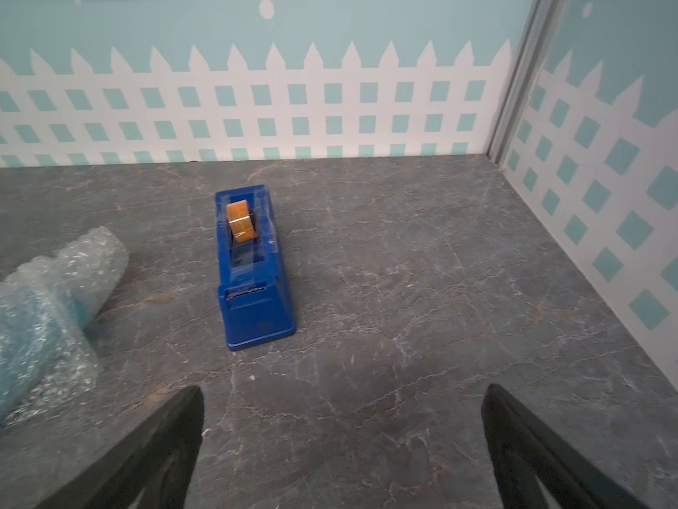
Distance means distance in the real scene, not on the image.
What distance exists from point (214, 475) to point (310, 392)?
3.10 inches

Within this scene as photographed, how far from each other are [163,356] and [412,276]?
253 mm

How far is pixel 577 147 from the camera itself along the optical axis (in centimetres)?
36.8

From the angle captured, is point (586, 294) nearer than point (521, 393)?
No

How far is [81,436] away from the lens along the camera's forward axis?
216 mm

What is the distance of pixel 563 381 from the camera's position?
0.771 ft

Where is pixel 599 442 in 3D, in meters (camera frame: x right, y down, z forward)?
(0.187, 0.125, 0.205)

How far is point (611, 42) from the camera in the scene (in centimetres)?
31.6

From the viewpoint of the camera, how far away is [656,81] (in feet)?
0.89

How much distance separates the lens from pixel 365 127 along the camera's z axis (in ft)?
1.70

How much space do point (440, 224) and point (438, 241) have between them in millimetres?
34

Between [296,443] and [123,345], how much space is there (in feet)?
0.60

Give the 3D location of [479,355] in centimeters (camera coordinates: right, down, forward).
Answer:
(12.5, 8.2, 25.2)

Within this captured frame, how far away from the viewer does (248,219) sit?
10.66 inches

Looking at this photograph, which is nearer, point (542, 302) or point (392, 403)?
point (392, 403)

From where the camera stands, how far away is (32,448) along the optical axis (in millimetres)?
211

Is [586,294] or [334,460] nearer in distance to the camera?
[334,460]

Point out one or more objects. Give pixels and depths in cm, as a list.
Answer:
- blue bottle (9, 326): 21.6 cm
